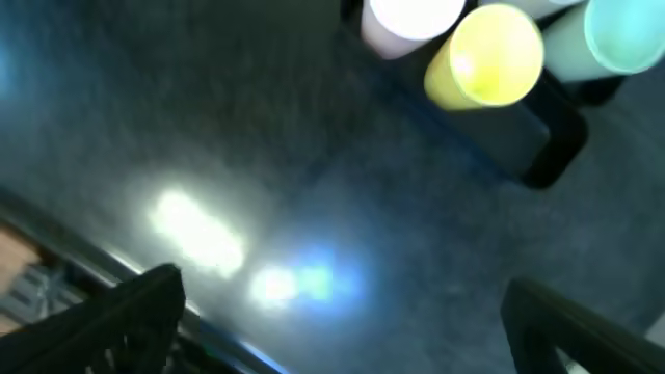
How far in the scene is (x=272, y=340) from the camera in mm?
328

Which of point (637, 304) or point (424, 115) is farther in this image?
point (637, 304)

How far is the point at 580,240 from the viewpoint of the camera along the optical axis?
1.171 feet

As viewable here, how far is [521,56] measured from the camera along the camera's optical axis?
26.5 cm

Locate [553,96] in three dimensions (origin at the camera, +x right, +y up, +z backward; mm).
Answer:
(208, 84, -305)

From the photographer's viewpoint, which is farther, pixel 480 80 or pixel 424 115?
pixel 424 115

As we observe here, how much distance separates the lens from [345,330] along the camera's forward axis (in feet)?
1.096

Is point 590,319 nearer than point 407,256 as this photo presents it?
Yes

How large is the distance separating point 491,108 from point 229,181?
0.888ft

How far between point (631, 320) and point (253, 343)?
1.330 feet

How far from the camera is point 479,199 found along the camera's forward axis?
34.3 cm

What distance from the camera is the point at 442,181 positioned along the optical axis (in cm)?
33.9

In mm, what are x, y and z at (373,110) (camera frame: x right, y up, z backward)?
(47, 76, -330)

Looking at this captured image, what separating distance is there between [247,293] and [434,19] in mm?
284

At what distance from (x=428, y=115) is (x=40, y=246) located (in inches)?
14.98

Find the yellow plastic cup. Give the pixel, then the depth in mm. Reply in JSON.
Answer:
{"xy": [485, 57], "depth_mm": 284}

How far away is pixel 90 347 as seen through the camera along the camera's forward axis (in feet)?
0.230

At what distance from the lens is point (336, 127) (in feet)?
1.074
